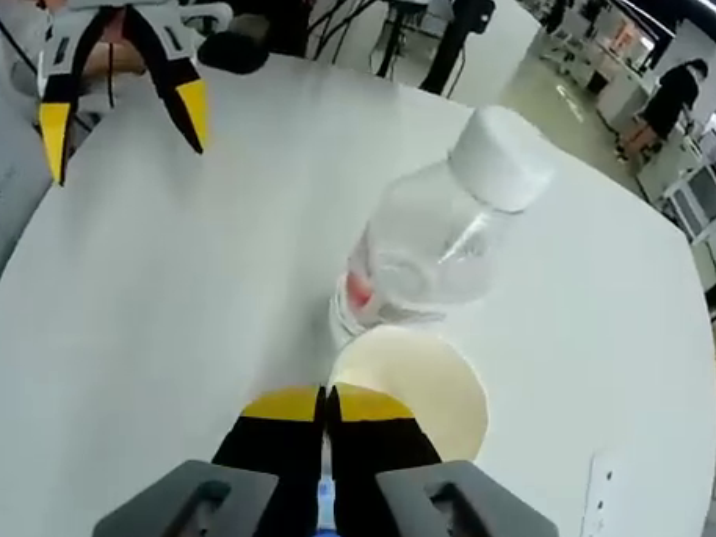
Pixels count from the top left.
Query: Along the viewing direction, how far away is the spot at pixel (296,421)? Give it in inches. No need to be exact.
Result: Around 3in
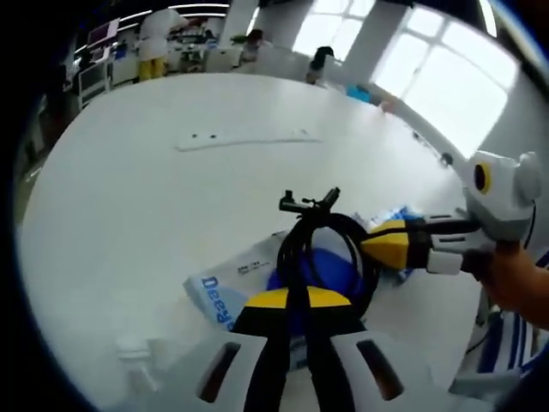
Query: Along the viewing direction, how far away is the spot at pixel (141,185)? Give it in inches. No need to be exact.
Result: Around 7in
